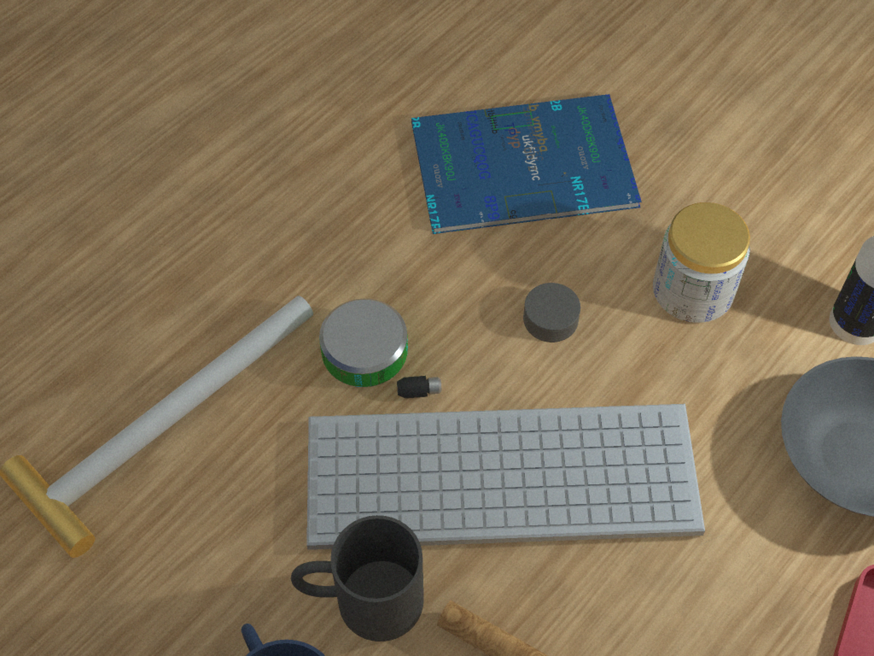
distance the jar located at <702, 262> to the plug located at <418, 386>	1.0 feet.
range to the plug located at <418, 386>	4.1 feet.
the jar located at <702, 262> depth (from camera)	4.0 feet.
